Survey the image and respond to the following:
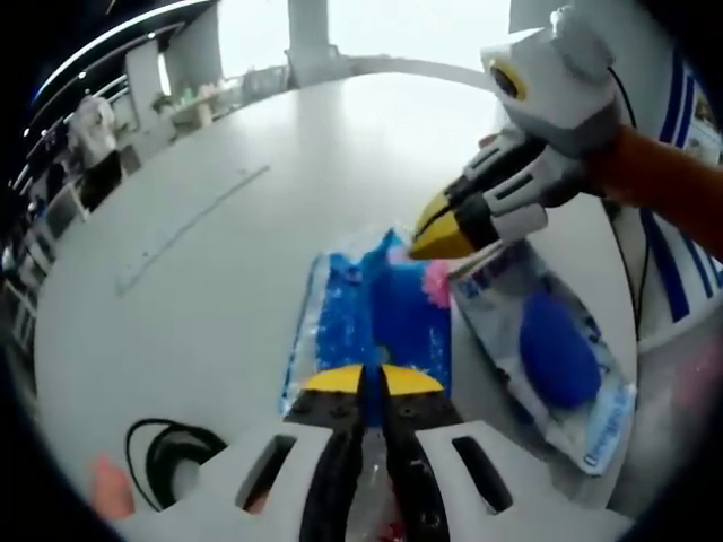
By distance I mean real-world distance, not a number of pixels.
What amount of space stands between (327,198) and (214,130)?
63.1 centimetres

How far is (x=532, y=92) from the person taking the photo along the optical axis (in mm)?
74

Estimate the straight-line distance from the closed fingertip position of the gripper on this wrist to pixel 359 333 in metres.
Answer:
0.018

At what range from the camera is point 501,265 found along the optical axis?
0.177m

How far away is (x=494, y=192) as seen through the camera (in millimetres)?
127

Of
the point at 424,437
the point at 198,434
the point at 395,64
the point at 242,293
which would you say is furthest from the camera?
the point at 395,64

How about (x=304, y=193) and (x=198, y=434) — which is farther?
(x=304, y=193)

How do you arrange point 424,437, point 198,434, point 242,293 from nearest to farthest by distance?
point 424,437
point 198,434
point 242,293

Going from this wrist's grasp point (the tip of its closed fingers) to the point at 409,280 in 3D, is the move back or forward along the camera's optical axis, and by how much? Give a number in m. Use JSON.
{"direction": "forward", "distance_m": 0.042}

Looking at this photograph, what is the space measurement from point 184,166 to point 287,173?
0.317 meters

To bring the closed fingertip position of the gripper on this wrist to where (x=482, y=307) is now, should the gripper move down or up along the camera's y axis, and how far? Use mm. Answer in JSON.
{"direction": "up", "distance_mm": 20}

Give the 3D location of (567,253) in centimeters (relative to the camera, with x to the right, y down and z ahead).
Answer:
(24.0, -1.4, 22.0)

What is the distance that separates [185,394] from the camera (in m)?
0.123

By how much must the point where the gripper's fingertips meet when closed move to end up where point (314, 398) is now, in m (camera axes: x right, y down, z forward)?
(-0.019, 0.000, -0.046)

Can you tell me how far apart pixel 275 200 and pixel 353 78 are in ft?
4.318

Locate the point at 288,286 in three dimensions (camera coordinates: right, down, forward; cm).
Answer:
(-6.9, 1.7, 19.1)

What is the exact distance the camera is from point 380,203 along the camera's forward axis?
262 mm

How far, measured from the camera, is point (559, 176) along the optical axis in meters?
0.093

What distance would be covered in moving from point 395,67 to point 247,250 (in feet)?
7.569

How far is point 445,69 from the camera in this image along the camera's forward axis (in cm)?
144.0

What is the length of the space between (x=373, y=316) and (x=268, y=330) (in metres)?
0.084

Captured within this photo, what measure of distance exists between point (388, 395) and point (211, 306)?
17.3 cm

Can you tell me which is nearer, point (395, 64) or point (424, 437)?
point (424, 437)

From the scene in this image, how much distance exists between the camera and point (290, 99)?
708mm

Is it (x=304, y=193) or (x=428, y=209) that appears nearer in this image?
(x=428, y=209)

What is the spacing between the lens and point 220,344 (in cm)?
15.4

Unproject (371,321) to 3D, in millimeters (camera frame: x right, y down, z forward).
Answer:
(0, 34, 143)
